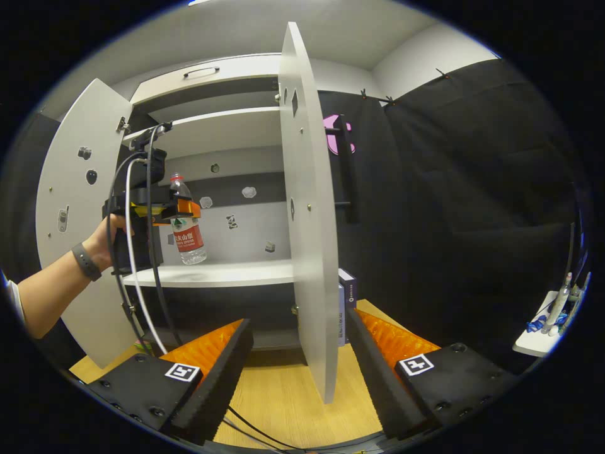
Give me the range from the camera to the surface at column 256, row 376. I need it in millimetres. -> 440 millimetres
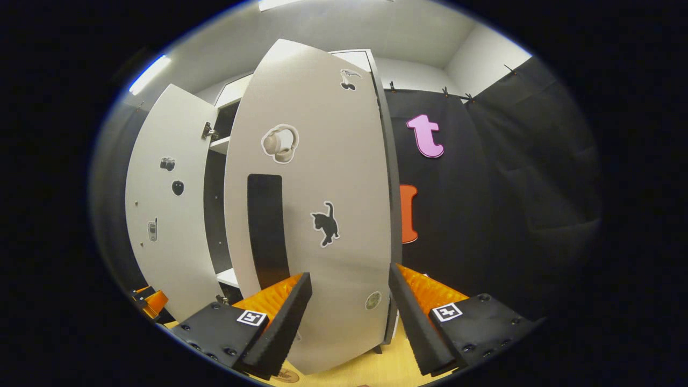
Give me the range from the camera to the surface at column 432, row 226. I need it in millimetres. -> 762 millimetres
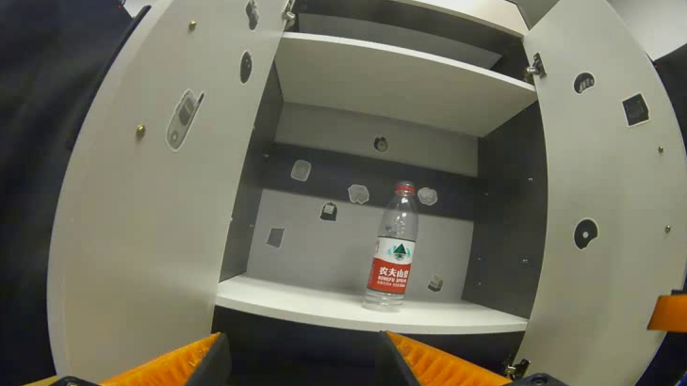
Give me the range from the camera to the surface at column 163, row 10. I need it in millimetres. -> 126 millimetres
